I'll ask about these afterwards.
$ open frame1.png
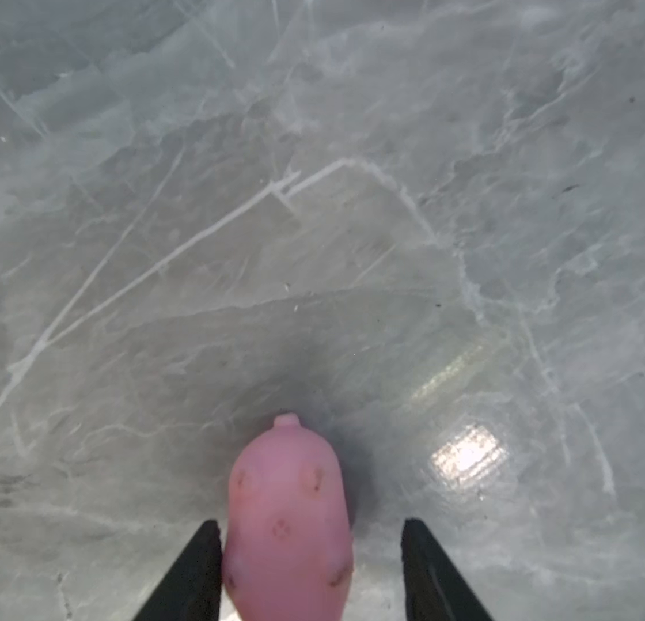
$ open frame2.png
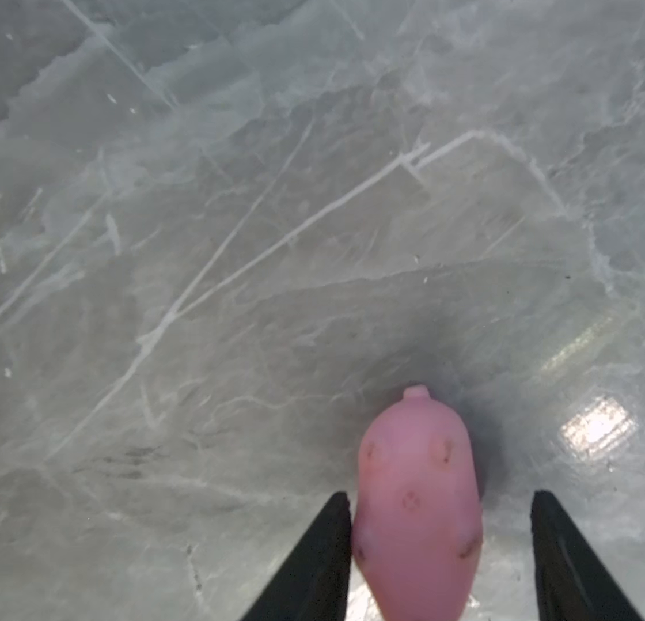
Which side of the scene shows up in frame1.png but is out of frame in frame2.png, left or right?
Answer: right
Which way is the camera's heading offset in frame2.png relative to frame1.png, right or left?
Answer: left
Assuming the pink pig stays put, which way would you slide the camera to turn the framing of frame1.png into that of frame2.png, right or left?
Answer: left
